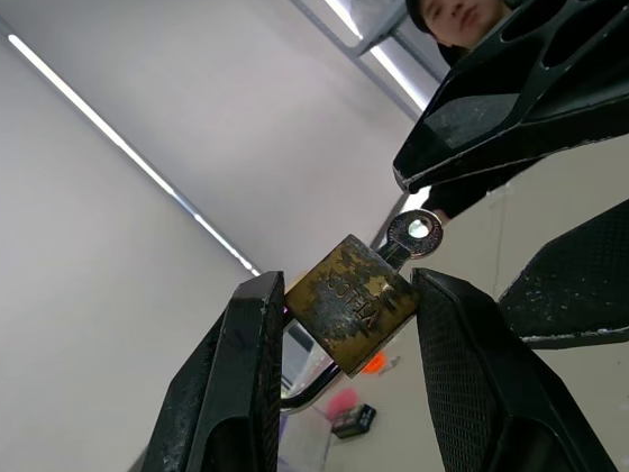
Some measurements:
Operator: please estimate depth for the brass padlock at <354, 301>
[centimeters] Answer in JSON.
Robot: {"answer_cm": 10.0}
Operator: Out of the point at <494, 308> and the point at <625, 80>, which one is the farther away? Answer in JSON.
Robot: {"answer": "point at <494, 308>"}
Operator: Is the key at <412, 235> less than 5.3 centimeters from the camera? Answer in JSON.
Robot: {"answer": false}
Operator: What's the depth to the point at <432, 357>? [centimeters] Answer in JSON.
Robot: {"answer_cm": 9.2}
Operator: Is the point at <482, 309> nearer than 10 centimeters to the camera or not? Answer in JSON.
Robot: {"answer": true}
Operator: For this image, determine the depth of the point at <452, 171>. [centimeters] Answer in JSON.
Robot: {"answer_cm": 8.1}
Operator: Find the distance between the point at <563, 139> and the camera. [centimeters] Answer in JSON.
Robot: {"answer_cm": 6.8}
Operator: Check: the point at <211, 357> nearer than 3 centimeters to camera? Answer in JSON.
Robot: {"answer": false}
